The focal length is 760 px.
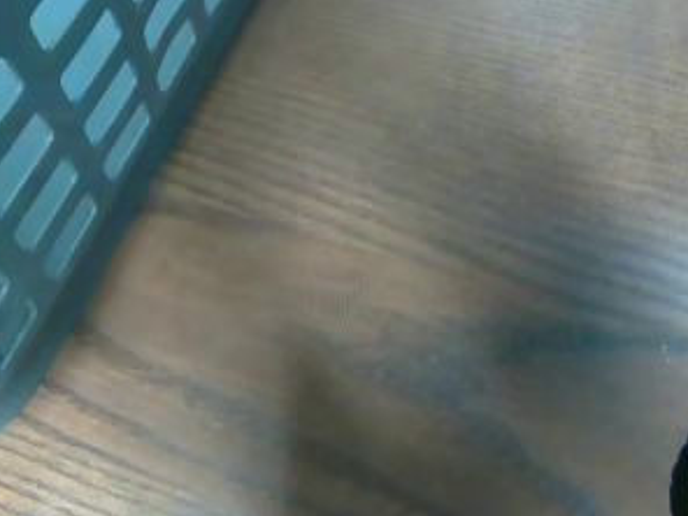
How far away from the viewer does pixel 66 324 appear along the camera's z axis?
25.6cm

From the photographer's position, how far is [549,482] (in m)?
0.237

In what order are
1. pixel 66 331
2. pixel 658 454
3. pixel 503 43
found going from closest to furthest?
1. pixel 658 454
2. pixel 66 331
3. pixel 503 43

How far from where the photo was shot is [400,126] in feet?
0.954

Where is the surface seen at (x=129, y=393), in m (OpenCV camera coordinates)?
(-0.073, 0.045, 0.255)

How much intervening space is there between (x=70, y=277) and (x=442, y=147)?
142mm

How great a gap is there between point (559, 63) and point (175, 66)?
15.0 centimetres

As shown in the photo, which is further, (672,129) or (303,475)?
(672,129)

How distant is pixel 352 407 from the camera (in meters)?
0.249

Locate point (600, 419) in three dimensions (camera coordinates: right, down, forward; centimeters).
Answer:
(7.9, 4.9, 24.3)

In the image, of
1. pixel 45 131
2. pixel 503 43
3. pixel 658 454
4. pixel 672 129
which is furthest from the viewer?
pixel 503 43

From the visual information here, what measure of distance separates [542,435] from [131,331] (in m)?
0.141

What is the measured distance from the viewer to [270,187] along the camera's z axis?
284mm

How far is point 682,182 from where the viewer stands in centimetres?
27.3

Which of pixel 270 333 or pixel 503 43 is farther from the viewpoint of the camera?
pixel 503 43

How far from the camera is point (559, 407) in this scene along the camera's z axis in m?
0.245

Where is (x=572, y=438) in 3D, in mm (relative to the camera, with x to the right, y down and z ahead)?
(70, 55, 241)

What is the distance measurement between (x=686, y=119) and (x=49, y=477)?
257mm

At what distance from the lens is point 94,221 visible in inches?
9.48

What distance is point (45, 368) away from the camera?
0.842 ft

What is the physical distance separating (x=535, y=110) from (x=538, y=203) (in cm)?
4.0

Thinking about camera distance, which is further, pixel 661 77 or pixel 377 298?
pixel 661 77

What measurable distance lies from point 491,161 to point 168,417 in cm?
14.6
